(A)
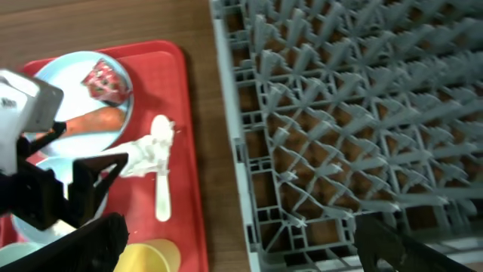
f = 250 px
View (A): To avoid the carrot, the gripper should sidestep right.
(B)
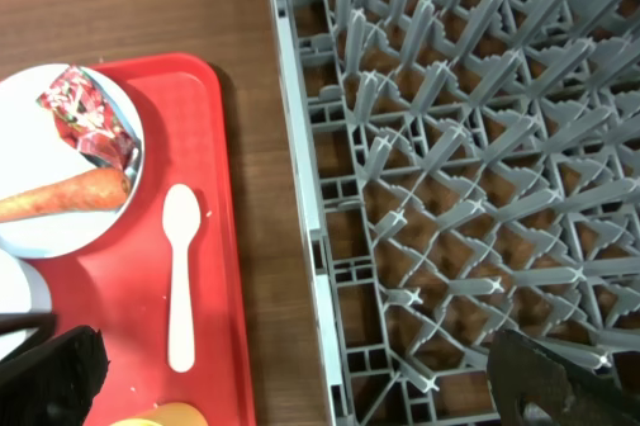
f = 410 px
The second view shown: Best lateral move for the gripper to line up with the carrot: left.
